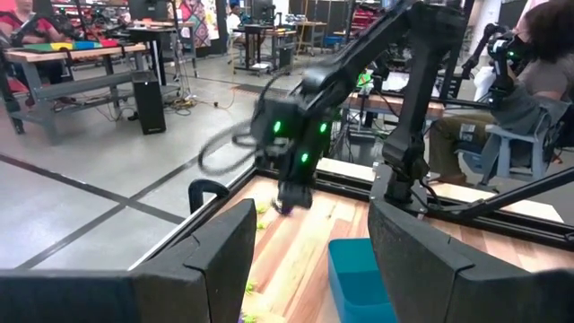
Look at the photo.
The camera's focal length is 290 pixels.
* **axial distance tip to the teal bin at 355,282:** 29.2 centimetres
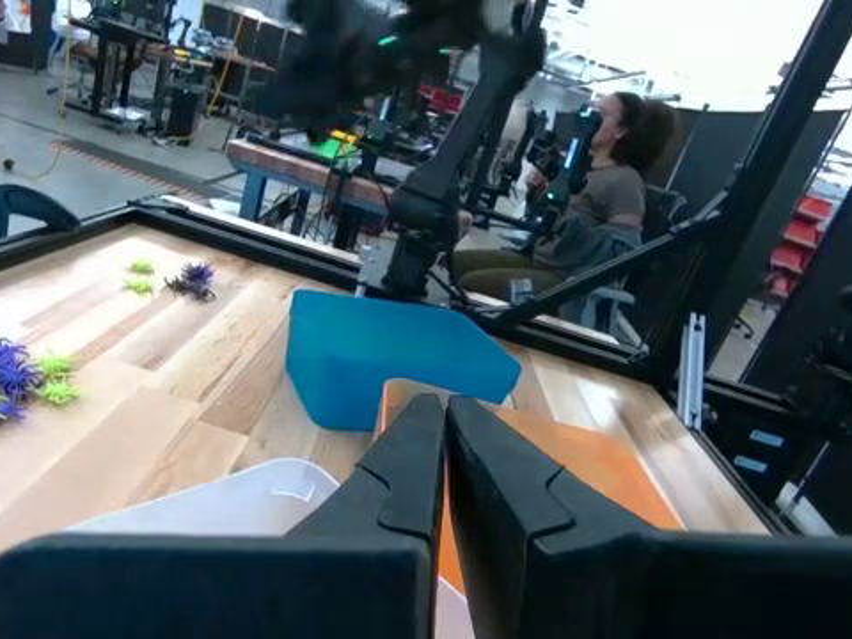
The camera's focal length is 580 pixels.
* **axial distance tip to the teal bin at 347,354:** 29.4 centimetres
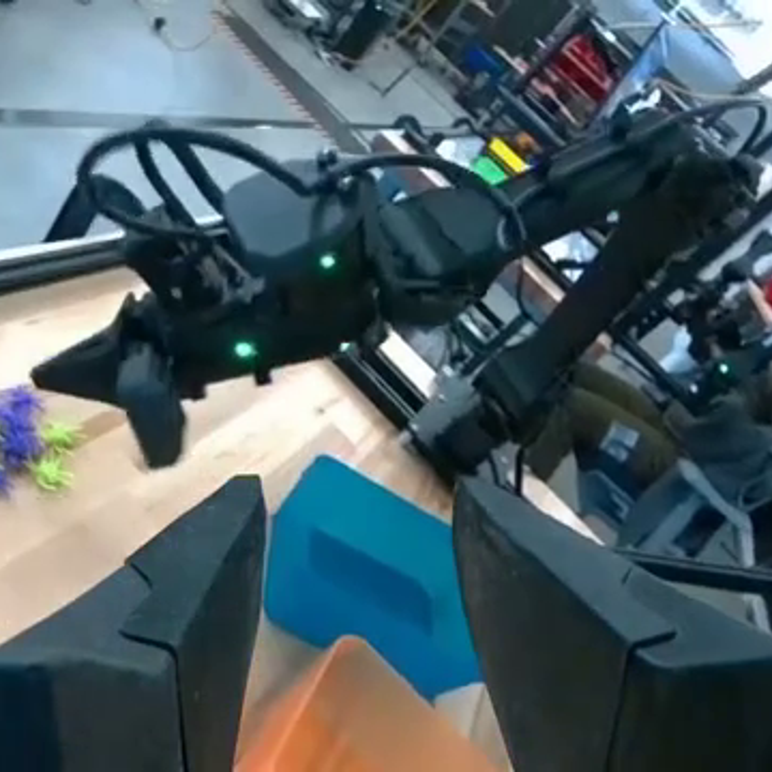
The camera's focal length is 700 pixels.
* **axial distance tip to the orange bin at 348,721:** 25.4 centimetres
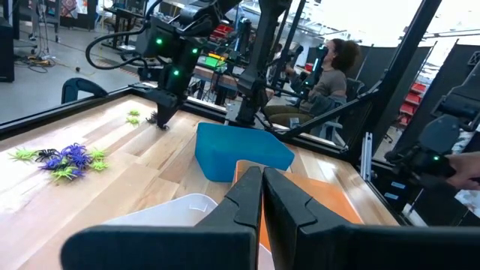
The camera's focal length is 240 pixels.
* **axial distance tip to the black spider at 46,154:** 24.2 centimetres
